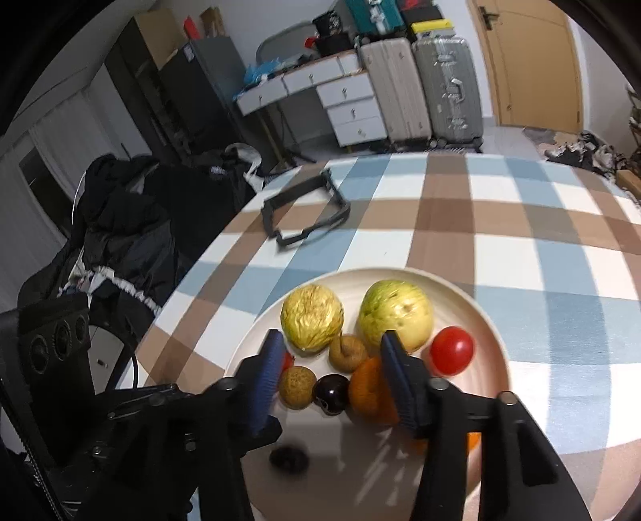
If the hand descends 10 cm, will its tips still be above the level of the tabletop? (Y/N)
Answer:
N
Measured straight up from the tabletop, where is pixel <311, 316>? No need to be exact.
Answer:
It's 4 cm up.
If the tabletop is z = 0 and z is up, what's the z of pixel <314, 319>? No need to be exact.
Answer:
Its height is 4 cm.
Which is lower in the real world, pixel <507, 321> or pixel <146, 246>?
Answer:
It's pixel <507, 321>.
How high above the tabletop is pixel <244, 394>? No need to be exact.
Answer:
It's 10 cm up.
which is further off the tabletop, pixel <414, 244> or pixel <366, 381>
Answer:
Pixel <366, 381> is higher.
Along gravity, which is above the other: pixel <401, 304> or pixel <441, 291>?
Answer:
Pixel <401, 304> is higher.
